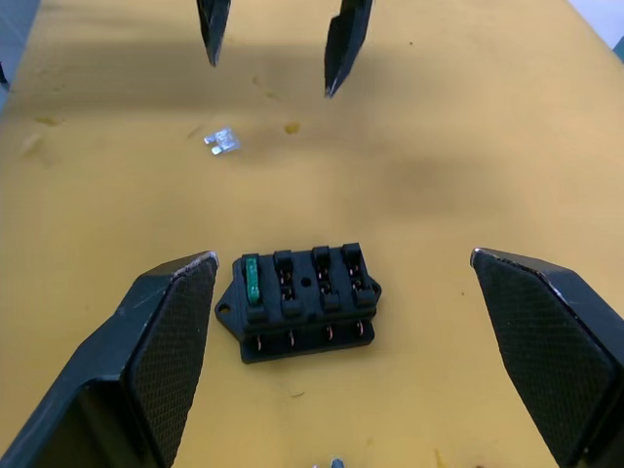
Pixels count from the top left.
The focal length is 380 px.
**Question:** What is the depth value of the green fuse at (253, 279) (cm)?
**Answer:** 16.1 cm

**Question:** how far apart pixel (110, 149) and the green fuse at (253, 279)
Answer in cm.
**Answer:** 13.7 cm

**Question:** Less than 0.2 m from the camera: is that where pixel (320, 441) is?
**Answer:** Yep

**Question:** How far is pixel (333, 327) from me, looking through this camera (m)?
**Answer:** 0.177 m

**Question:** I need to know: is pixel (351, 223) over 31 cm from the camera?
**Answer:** Nope

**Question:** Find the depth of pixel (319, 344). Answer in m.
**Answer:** 0.176 m

